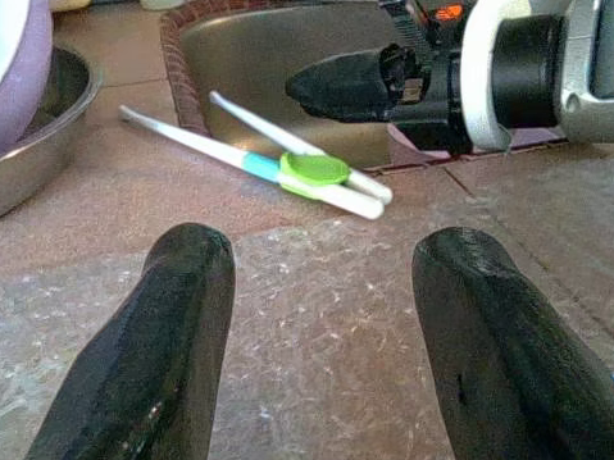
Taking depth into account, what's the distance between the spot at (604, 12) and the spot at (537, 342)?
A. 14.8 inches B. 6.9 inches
B. 6.9 inches

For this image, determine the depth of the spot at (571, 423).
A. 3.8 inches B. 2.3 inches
B. 2.3 inches

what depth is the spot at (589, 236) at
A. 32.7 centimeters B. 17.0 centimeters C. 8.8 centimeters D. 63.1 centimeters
B. 17.0 centimeters

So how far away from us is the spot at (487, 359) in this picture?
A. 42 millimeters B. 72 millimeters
B. 72 millimeters

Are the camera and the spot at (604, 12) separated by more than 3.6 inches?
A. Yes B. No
A. Yes

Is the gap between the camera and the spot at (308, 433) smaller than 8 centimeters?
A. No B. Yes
A. No

